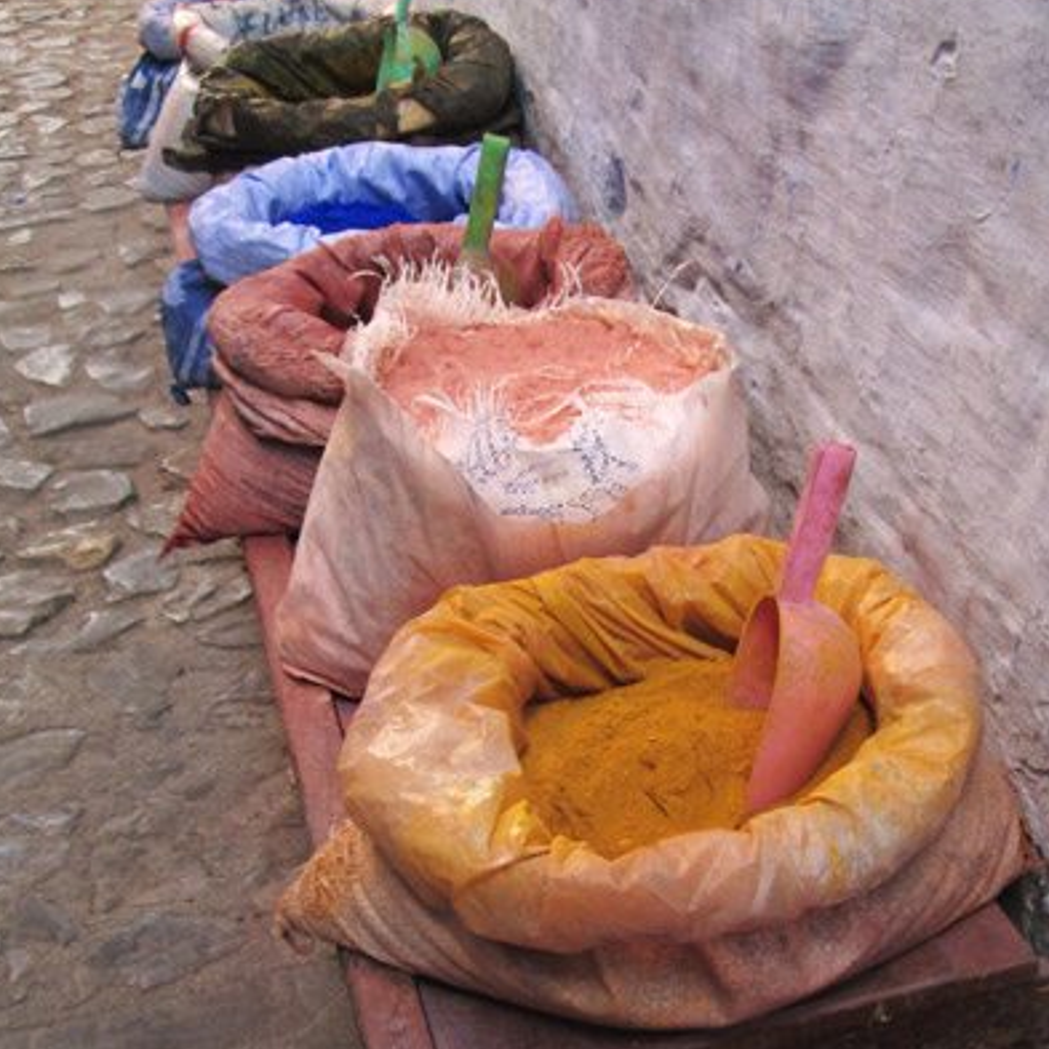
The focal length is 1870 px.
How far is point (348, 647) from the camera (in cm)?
157.3
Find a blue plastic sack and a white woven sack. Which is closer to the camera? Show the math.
Blue plastic sack: pixel (359, 180), depth ≈ 215.5 cm
White woven sack: pixel (497, 487), depth ≈ 148.4 cm
Comparison: 148.4 < 215.5
Closer to the camera: white woven sack
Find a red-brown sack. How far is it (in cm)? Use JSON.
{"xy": [348, 289], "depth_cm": 183.9}
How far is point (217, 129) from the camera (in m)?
2.30
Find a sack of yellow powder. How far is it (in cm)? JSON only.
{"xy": [676, 892], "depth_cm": 114.5}
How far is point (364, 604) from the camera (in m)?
1.55
